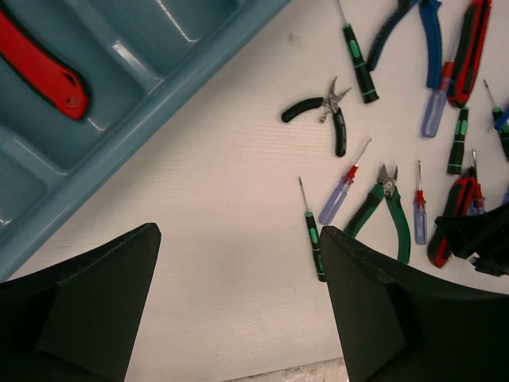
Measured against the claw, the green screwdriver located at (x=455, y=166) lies right.
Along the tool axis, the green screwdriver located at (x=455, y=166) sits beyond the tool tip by 24 cm.
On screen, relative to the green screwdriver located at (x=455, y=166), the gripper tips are lower.
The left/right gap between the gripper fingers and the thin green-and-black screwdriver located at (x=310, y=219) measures 8 cm right.
